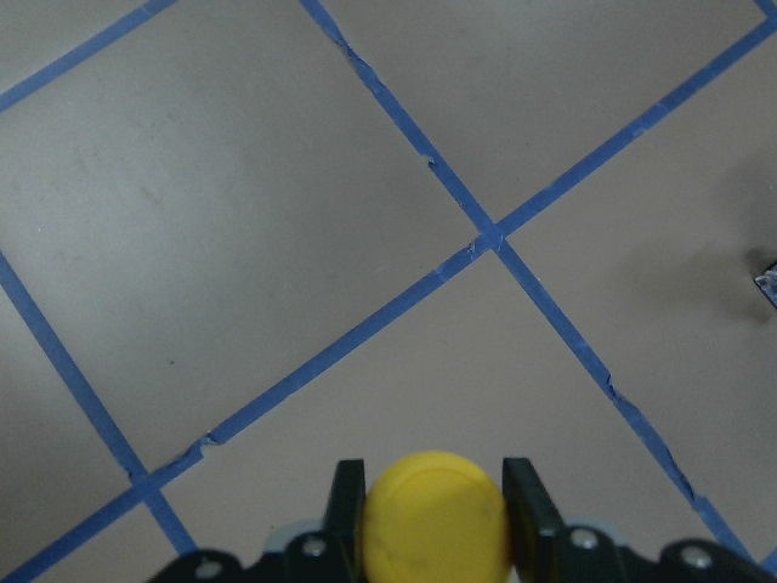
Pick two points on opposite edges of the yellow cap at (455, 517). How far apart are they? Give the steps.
Real size ≈ 3.6 cm
Endpoints: (364, 517), (506, 517)
Size in pixels = 506 - 364 = 142 px
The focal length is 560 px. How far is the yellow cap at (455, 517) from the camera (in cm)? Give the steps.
Distance from the camera = focal length · real size / size in pixels = 560 · 3.6 / 142 = 14.2 cm
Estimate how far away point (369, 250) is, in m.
0.330
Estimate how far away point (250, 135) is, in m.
0.339
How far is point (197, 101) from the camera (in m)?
0.341
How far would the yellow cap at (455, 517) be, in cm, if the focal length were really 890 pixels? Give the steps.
Distance from the camera = focal length · real size / size in pixels = 890 · 3.6 / 142 = 22.6 cm
